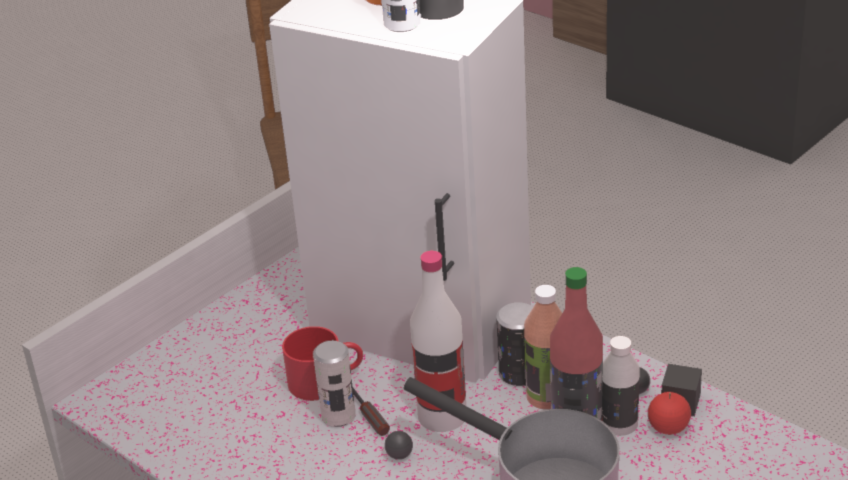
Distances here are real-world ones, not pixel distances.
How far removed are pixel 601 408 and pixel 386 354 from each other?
0.394 meters

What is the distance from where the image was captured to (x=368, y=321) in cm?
244.0

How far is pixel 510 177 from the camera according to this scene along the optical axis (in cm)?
231.8

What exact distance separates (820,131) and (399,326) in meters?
2.368

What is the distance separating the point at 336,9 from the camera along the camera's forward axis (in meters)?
2.221

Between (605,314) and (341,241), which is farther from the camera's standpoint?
(605,314)

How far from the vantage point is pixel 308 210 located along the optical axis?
7.766 feet

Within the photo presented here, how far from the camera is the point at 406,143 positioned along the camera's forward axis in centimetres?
219.8

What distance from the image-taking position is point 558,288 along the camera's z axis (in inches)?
154.87

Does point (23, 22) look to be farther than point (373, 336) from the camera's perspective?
Yes

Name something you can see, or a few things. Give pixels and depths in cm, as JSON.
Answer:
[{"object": "bottle", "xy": [540, 346], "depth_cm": 227.3}]

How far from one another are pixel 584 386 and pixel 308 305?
1.719ft

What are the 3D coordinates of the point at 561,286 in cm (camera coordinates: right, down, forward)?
(35.6, 12.0, 394.0)

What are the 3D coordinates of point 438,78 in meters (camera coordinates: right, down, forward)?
(0.020, -0.223, 2.106)

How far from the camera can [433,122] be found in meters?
2.153

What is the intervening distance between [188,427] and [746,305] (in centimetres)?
188.5

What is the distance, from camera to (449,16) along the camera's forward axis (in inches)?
85.58
